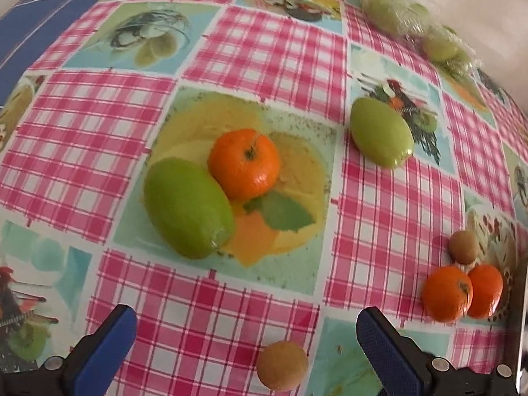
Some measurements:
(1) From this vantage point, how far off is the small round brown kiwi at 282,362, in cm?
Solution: 11
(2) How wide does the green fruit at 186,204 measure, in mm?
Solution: 34
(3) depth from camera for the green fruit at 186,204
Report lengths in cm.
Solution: 11
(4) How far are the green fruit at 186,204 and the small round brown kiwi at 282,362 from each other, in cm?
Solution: 8
